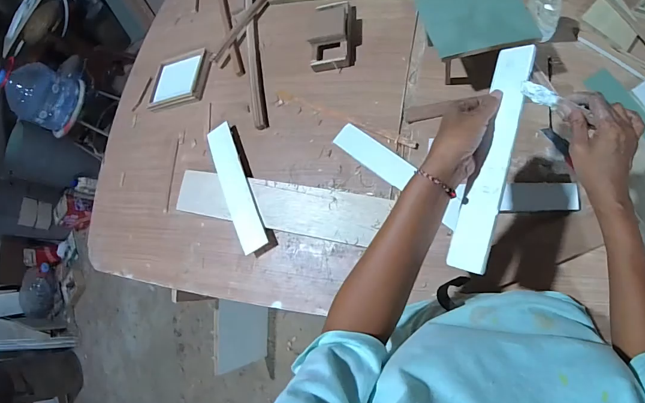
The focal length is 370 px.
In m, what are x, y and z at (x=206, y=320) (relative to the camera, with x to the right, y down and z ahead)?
(-0.548, 0.506, 1.558)

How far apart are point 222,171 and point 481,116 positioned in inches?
19.09

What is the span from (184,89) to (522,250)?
29.48 inches

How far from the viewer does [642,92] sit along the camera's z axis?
0.476 m

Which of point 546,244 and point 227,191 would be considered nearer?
point 546,244

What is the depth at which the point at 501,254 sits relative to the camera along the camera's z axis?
1.687 feet

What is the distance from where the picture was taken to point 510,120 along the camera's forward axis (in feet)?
1.128

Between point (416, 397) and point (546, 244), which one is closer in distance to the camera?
point (416, 397)

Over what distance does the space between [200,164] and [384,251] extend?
0.517 meters

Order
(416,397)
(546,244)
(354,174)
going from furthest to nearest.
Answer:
(354,174) > (546,244) > (416,397)

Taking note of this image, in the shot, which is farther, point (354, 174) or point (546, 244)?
point (354, 174)

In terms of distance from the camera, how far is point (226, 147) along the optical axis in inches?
27.28

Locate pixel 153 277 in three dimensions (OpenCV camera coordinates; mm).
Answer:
(-378, 145, 737)

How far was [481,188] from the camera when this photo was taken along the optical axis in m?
0.354

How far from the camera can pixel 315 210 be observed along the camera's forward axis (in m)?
0.614

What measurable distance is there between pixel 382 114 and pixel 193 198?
15.44 inches

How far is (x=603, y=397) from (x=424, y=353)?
145 mm

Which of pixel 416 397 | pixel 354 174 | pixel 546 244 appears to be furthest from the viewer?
pixel 354 174

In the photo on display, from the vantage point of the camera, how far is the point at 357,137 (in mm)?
638

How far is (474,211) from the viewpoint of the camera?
352mm

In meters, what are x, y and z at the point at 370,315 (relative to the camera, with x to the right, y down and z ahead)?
(0.044, 0.109, 0.341)

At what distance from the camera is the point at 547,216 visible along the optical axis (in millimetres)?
506

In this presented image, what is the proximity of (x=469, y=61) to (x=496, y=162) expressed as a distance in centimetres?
34.0
